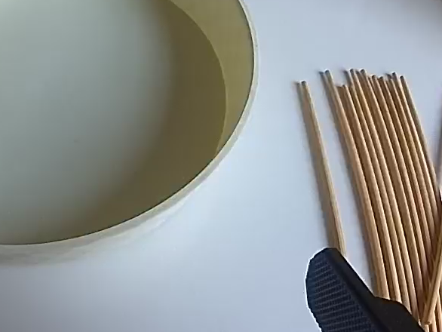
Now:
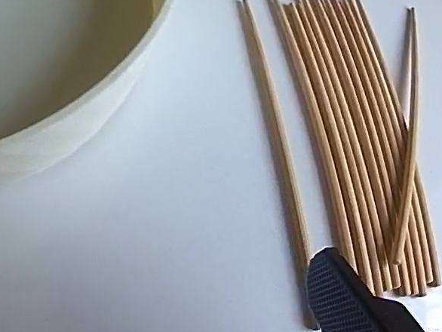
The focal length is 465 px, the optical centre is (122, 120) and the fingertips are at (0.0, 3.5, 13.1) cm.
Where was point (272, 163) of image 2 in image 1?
[326, 240]
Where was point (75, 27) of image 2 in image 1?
[156, 111]
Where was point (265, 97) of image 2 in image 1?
[321, 178]
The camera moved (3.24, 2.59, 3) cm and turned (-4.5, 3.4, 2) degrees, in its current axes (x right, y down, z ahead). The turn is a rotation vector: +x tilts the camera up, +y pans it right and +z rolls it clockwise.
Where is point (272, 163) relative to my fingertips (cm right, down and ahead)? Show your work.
Same point in image 1: (326, 240)
Lens distortion: too large to triangulate
Depth: about 27.4 cm
Right of the camera: about 9.2 cm
Down from the camera: about 2.6 cm
Offset = (right, down, depth) - fingertips = (9.2, 2.6, 27.4) - (0.0, 3.5, 13.1) = (9.2, -0.9, 14.3) cm
Would closing now pinch that exact spot? no
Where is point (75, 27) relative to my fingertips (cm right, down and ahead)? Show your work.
Same point in image 1: (156, 111)
Lens distortion: small
With the camera's turn undone = (156, 111) rotated by (4.5, -3.4, -2) degrees = (127, 74)
Shift in x = 127 - 75 = 52 px
Pixels from centre = 127 - 122 = 5 px
Depth = (focal length * move right - pixels from centre * move ahead) / shift = (465 * 3.24 - 5 * 3) / 52 = (1506.6 - 15) / 52 = 1491.6 / 52 = 28.7 cm
Right of the camera: about -3.0 cm
Down from the camera: about -5.9 cm
Offset = (right, down, depth) - fingertips = (-3.0, -5.9, 28.7) - (0.0, 3.5, 13.1) = (-3.0, -9.4, 15.6) cm
Would closing now pinch that exact spot? no
